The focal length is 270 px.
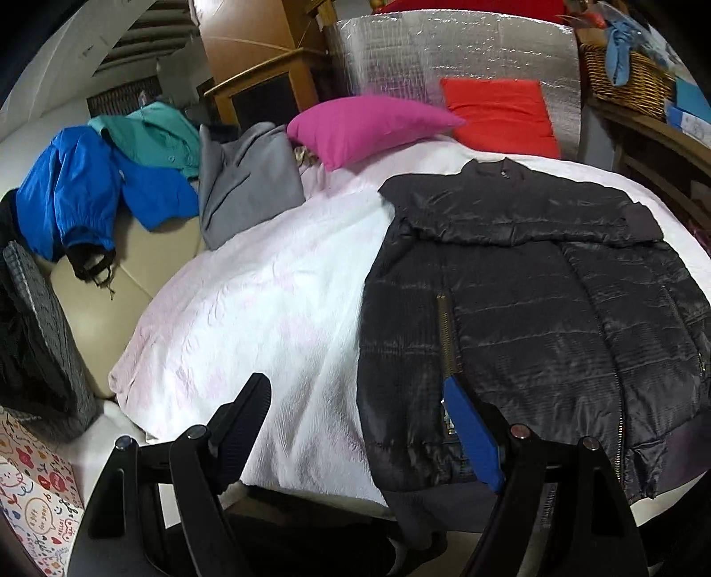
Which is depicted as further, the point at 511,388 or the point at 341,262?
the point at 341,262

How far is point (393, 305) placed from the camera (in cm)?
26.4

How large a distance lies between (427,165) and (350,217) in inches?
11.30

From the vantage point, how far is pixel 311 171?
0.662 metres

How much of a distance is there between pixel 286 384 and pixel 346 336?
0.262ft

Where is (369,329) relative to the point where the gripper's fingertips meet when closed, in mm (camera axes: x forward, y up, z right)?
(119, 13, 13)

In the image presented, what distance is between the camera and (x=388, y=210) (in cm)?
46.6

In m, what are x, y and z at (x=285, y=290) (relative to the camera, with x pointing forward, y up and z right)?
(0.365, 0.021, -0.096)

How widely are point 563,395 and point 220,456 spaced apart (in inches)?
8.84

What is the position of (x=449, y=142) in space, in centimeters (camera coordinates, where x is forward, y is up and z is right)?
(62.3, 44.9, 26.0)

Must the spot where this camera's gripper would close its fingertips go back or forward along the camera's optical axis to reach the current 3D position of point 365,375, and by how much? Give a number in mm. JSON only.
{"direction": "forward", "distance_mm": 89}

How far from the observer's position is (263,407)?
0.326 feet

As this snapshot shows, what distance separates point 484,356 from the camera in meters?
0.205

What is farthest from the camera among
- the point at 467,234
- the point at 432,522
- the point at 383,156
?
the point at 383,156

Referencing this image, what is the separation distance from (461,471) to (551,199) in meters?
0.388

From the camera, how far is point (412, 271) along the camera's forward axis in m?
0.300

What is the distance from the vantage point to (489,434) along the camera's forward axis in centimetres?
7.0

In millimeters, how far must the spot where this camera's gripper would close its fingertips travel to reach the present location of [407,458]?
95

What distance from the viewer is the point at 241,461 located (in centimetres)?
7.3

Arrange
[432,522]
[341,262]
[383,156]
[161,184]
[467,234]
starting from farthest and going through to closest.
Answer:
[383,156] → [161,184] → [341,262] → [467,234] → [432,522]

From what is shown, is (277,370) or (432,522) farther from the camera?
(277,370)

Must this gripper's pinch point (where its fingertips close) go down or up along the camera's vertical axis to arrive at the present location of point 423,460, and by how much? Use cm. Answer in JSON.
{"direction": "down", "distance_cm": 7.7}

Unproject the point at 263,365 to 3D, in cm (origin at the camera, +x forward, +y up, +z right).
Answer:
(28.8, -6.7, -10.2)

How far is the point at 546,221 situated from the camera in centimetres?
28.7

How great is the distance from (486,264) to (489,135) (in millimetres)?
714

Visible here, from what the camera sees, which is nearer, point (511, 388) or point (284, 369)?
point (511, 388)

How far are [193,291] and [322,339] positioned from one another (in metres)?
0.311
